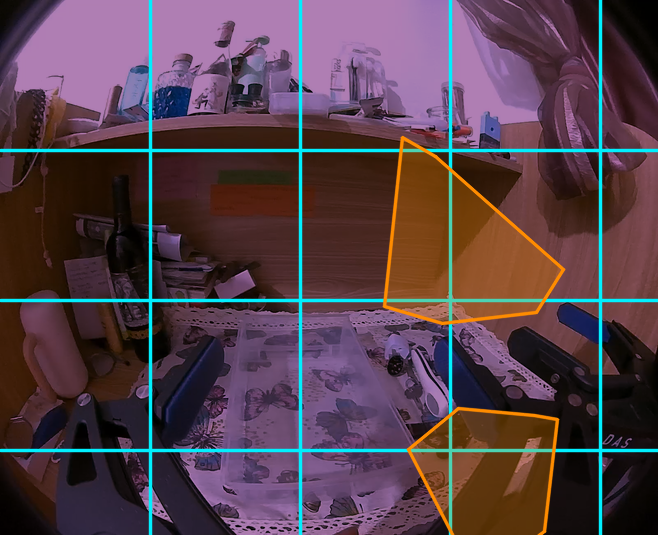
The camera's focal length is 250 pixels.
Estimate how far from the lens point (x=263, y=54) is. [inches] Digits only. 12
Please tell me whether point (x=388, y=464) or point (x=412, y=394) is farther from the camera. point (x=412, y=394)
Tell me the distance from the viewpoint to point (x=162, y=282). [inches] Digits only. 14
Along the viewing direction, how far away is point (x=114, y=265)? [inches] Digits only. 10
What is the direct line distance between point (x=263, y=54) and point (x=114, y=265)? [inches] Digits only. 16
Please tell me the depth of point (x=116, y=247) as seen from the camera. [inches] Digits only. 10
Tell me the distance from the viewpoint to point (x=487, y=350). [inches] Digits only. 16
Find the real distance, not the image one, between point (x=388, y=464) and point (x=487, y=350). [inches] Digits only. 12
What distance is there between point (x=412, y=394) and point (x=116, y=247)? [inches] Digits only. 19
